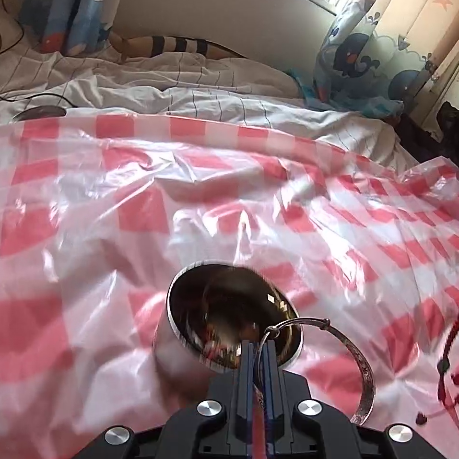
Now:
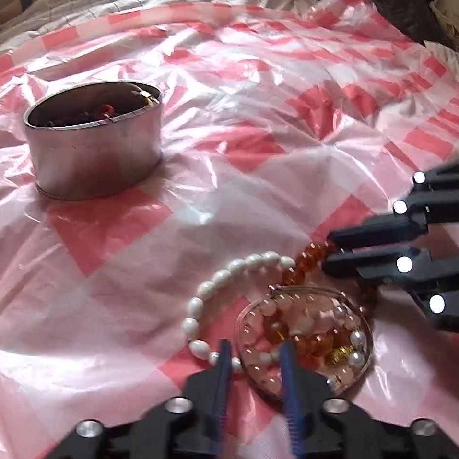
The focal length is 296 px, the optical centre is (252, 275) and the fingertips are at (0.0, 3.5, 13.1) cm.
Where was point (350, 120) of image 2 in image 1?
[423, 357]
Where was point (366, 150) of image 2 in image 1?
[426, 395]
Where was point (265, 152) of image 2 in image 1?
[356, 392]
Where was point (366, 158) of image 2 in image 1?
[424, 404]
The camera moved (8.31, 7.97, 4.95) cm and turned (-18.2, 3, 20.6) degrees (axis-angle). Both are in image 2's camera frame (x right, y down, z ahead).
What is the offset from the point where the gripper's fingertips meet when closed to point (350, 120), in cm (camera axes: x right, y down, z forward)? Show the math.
Same point in image 1: (423, 357)
Lens distortion: too large to triangulate
Estimated depth: about 24.3 cm
Right of the camera: about 9.4 cm
Down from the camera: about -14.7 cm
From the fingertips = (right, down, depth) - fingertips = (9.4, -14.7, 24.3) - (0.0, 3.5, 13.1) = (9.4, -18.2, 11.2) cm
If I closed now, would that point be between the fingertips? no
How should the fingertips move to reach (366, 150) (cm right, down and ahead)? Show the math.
Same point in image 1: (426, 395)
Lens distortion: too large to triangulate
Estimated depth: about 22.3 cm
Right of the camera: about 9.7 cm
Down from the camera: about -10.7 cm
From the fingertips = (right, down, depth) - fingertips = (9.7, -10.7, 22.3) - (0.0, 3.5, 13.1) = (9.7, -14.2, 9.2) cm
If I closed now, would that point be between the fingertips? no
